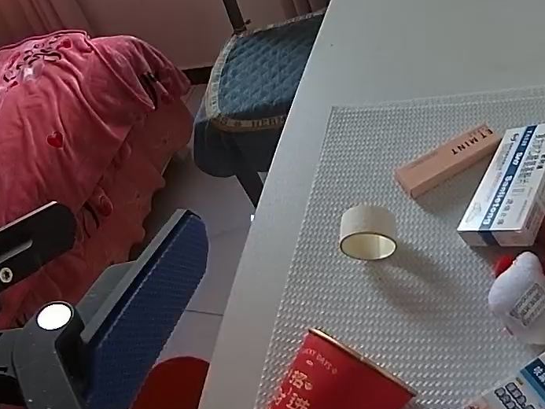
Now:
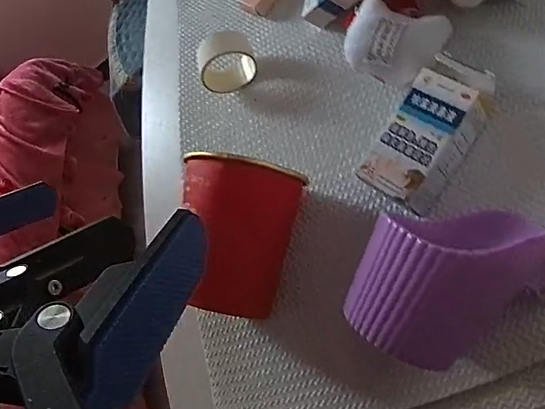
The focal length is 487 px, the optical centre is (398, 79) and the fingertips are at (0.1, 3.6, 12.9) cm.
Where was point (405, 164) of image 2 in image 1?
out of view
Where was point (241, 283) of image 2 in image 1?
out of view
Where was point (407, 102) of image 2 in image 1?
[529, 369]
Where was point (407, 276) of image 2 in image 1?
out of view
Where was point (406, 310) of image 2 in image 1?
out of view
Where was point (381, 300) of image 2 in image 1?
out of view
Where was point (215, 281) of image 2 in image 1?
out of view
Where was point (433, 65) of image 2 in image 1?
out of view
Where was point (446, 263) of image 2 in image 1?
out of view
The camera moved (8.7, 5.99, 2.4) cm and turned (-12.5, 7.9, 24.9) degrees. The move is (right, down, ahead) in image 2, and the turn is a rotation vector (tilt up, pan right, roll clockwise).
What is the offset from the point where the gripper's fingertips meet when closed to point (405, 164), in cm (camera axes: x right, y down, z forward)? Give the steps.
In image 1: out of view, so can't triangulate
Depth by eye ≈ 23.0 cm
Right of the camera = (x − centre x) × depth ÷ focal length = (405 − 398) × 23.0 ÷ 487 = 0.3 cm
Down from the camera = (y − centre y) × depth ÷ focal length = (164 − 79) × 23.0 ÷ 487 = 4.0 cm
From the fingertips = (right, down, depth) − fingertips = (0.3, 4.0, 23.0) − (0.1, 3.6, 12.9) = (0.2, 0.4, 10.1) cm
Between the fingers? no
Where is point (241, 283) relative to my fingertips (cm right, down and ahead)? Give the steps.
In image 1: out of view, so can't triangulate
Depth by eye ≈ 21.3 cm
Right of the camera ≈ -7.7 cm
Down from the camera ≈ 9.9 cm
From the fingertips = (right, down, depth) − fingertips = (-7.7, 9.9, 21.3) − (0.1, 3.6, 12.9) = (-7.8, 6.3, 8.4) cm
Between the fingers? no
